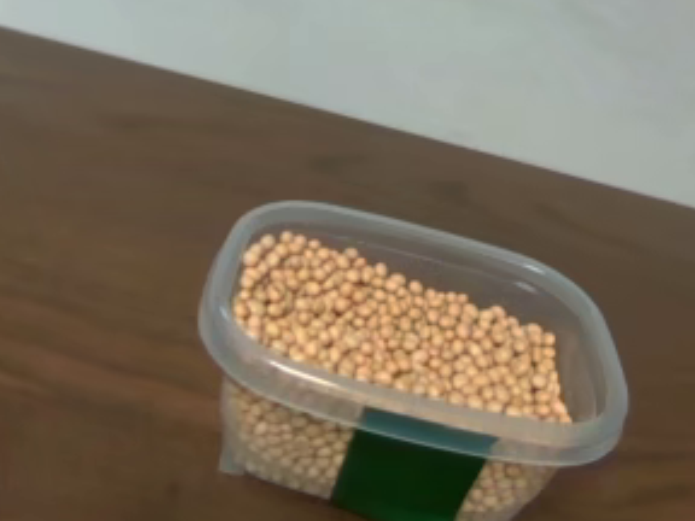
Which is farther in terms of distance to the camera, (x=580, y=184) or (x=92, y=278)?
(x=580, y=184)

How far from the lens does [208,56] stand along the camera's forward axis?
1.958 ft

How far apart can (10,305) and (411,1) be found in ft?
1.19

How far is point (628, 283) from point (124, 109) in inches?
14.16

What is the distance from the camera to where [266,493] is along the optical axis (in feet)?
0.98

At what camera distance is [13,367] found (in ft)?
1.05

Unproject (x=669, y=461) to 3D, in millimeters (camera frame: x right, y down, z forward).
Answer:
(151, 94, 368)

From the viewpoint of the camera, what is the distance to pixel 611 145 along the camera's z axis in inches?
24.68

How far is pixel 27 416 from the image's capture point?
0.30 metres

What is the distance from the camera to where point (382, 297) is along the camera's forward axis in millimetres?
327

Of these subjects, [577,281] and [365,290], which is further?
[577,281]

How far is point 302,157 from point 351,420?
1.003 ft

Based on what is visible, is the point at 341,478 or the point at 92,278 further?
the point at 92,278

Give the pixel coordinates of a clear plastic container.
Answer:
(418, 363)

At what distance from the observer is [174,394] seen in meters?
0.33

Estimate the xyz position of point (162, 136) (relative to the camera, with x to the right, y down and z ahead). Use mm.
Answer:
(-121, -82, 513)

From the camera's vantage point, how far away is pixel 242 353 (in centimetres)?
25.4

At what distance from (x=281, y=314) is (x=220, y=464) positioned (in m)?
0.06
